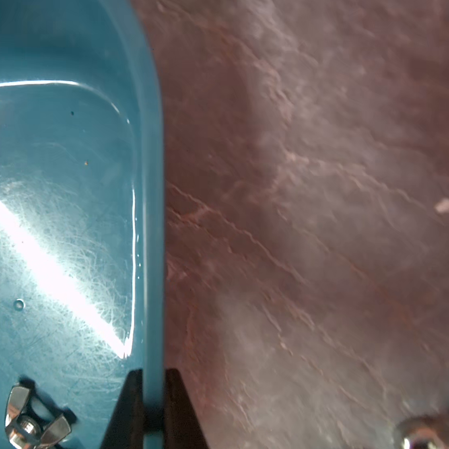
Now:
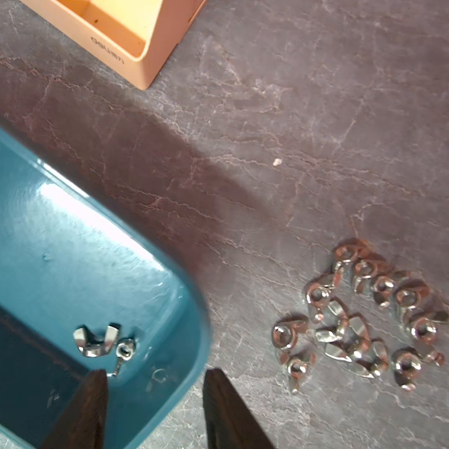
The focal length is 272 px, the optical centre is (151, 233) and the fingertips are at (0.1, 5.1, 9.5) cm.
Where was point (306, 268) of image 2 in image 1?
[418, 397]
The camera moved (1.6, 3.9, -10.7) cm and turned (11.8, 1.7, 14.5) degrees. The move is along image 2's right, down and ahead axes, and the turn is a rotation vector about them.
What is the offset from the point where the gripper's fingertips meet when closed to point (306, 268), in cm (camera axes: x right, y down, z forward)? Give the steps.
Same point in image 1: (418, 397)
Lens distortion: small
Corrected for the turn = (418, 397) rotated by (-11.8, -1.7, -14.5) degrees = (478, 393)
Parallax in x = 478 - 306 = 172 px
Pixels from centre = 478 - 151 = 327 px
Depth = (focal length * move right - pixels from centre * move ahead) / parallax = (272 * 1.6 - 327 * (-10.7)) / 172 = (435.2 - (-3498.9)) / 172 = 3934.1 / 172 = 22.9 cm
Right of the camera: about 13.1 cm
Down from the camera: about 2.8 cm
From the fingertips = (right, down, depth) - fingertips = (13.1, 2.8, 22.9) - (0.1, 5.1, 9.5) = (13.0, -2.3, 13.4) cm
Is that point where the fingertips would close? no
